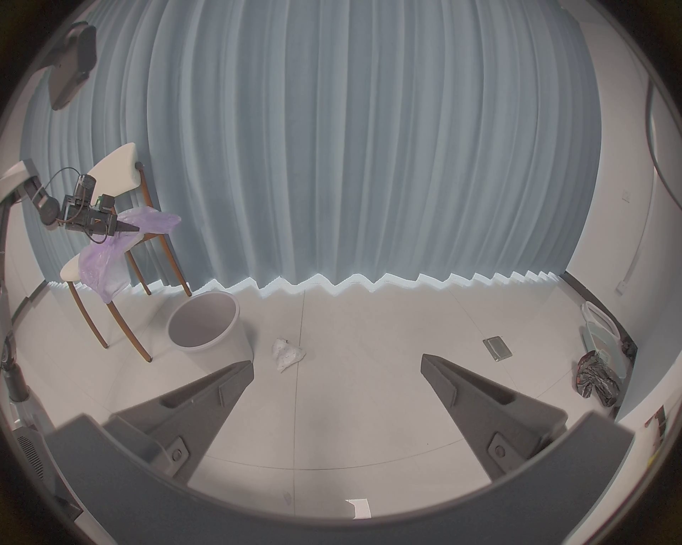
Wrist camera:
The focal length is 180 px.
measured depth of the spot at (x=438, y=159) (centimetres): 60.5
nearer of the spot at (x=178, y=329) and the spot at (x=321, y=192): spot at (x=178, y=329)
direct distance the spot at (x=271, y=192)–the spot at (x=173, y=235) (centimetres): 51.2
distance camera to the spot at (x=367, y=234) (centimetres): 80.4
